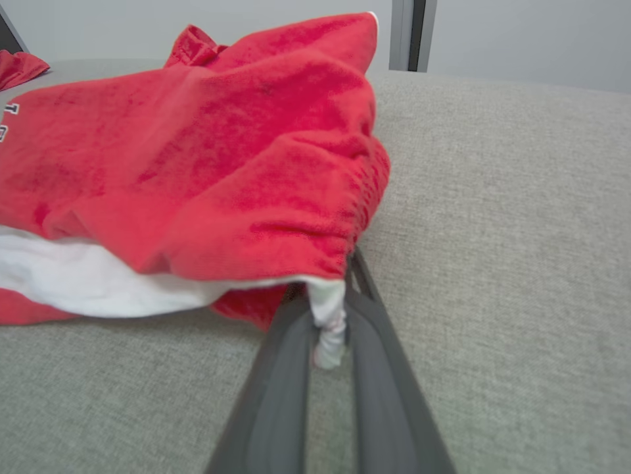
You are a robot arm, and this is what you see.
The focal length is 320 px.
> how about the spot at (22,155), is it farther than 0.07 meters from the camera
True or false?
True.
> Answer this for the image: the spot at (445,66) closer to the camera than the spot at (33,383)? True or false?
False.
> What distance is the spot at (70,203) from the camera at (metres)?
Judging by eye, the spot at (70,203) is 0.141 meters from the camera.
> The spot at (143,193) — depth (metres)?
The spot at (143,193) is at a depth of 0.130 meters.
> how far away is the spot at (343,168) from the camera in this shot
I need it in metres.
The camera depth at the spot at (343,168) is 0.082 meters.
> How far is the spot at (70,203) away from the spot at (445,66) (metres)?
distance from the spot at (70,203) to the spot at (445,66) is roughly 0.583 meters
